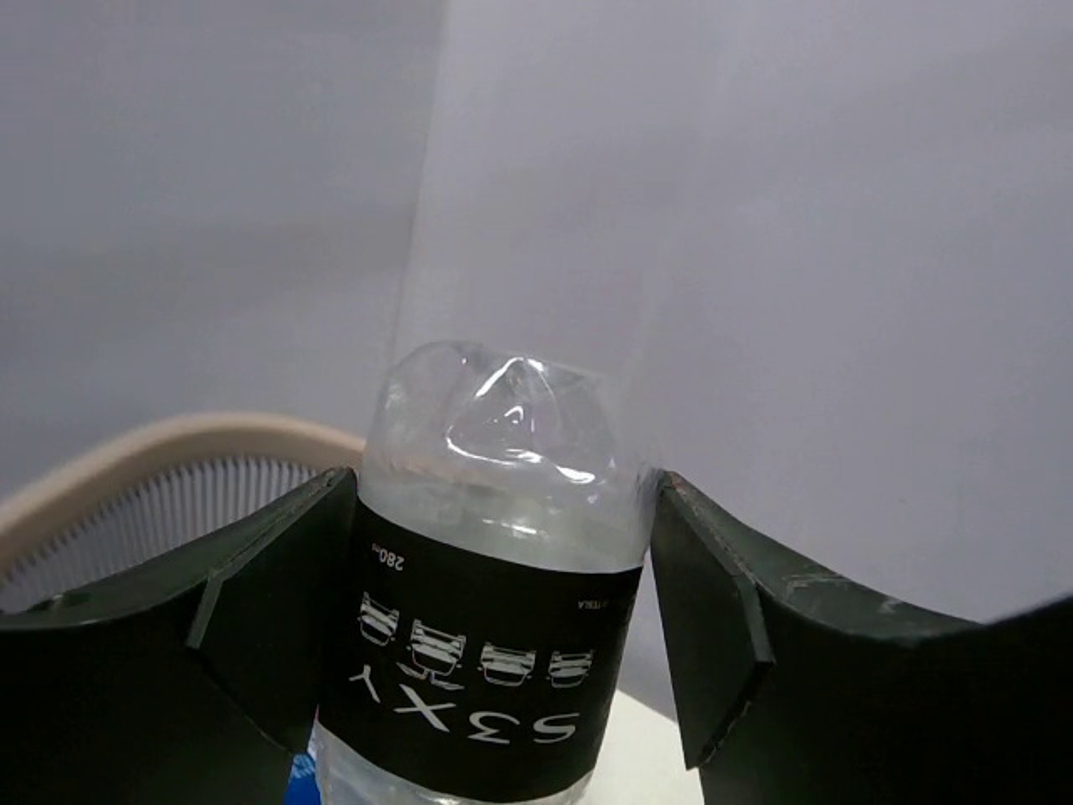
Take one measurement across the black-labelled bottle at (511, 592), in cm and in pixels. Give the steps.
Actual size ≈ 5.1 cm
Opposite edges: (355, 566), (629, 612)
Apparent size = √((629 − 355)² + (612 − 566)²) = 278 px
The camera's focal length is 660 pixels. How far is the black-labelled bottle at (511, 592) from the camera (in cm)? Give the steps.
Depth = focal length × actual size ÷ apparent size = 660 × 5.1 ÷ 278 = 12.1 cm
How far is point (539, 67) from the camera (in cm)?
54.6
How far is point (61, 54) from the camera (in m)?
0.326
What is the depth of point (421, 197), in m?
0.631
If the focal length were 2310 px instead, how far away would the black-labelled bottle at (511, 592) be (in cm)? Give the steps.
Depth = focal length × actual size ÷ apparent size = 2310 × 5.1 ÷ 278 = 42.4 cm
